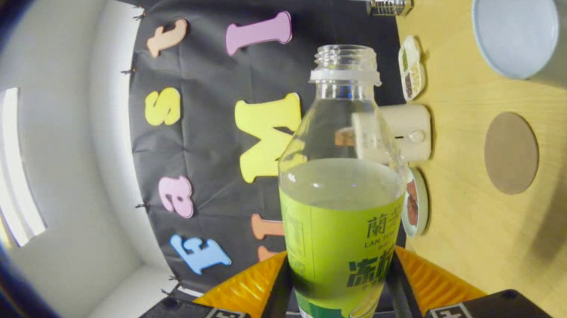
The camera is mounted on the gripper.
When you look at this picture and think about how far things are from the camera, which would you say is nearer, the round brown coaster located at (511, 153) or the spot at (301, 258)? The spot at (301, 258), by the look of it.
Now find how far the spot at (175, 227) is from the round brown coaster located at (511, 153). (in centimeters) approx 131.1 cm
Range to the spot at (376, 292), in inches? About 4.0 in from the camera.
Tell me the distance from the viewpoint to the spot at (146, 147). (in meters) The camera is 1.052 m from the spot at (146, 147).
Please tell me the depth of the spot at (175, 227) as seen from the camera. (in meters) 1.109 m, roughly.
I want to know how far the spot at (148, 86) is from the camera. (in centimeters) 97.4 cm from the camera.
